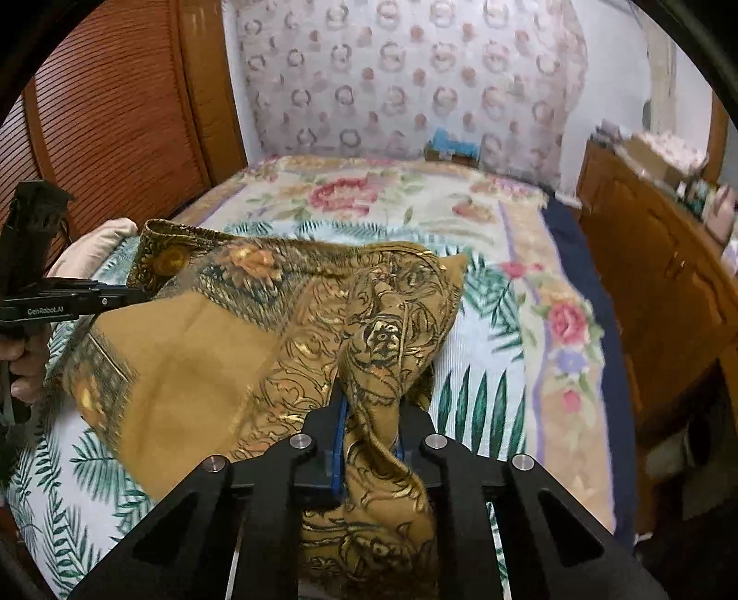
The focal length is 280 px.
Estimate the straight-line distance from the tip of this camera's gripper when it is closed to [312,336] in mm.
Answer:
46

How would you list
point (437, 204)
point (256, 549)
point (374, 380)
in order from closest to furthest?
point (256, 549)
point (374, 380)
point (437, 204)

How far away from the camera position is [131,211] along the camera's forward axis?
750mm

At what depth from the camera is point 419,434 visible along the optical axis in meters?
0.081

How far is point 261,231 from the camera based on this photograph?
1.850 ft

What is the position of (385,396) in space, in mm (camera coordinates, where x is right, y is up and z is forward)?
(6, -25, 85)

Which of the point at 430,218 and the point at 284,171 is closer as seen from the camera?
the point at 430,218

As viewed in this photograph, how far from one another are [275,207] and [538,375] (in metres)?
0.912

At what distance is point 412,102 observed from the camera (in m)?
1.372

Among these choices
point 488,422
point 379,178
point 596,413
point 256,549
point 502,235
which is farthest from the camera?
point 379,178

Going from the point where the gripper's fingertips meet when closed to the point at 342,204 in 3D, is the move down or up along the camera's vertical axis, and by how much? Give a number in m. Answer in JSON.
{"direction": "up", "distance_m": 0.392}

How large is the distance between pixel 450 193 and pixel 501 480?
0.988m

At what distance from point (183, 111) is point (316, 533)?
140.2 centimetres

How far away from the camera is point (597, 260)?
117.4 cm

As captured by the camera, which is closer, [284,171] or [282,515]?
[282,515]

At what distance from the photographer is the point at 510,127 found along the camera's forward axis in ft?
4.183

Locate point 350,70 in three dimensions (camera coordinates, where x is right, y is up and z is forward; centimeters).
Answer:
(-10.3, 151.7, 128.8)

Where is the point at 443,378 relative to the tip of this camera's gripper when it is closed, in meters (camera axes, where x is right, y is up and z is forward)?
(0.042, 0.001, 0.025)

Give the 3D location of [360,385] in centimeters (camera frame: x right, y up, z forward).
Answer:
(-0.2, -2.2, 8.9)

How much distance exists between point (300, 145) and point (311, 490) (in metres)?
2.174

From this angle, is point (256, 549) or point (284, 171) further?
point (284, 171)

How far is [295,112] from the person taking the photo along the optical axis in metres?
1.577

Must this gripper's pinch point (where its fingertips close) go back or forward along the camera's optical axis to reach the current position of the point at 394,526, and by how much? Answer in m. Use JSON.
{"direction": "back", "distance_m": 0.070}

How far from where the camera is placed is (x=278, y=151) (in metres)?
1.833

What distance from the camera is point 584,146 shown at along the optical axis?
1166 mm

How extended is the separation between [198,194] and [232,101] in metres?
1.166

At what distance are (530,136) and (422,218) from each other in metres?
1.232
